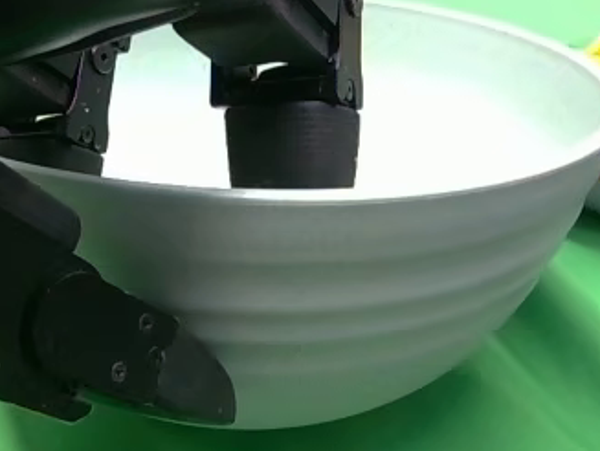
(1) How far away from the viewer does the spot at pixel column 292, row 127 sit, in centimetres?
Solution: 16.6 cm
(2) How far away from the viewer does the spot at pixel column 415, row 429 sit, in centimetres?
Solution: 22.5 cm
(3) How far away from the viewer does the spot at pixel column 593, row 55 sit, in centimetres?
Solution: 38.5 cm
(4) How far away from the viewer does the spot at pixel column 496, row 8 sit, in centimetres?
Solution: 63.3 cm
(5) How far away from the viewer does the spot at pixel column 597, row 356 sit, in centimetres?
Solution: 25.1 cm
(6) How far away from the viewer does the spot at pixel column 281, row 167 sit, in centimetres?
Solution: 16.7 cm
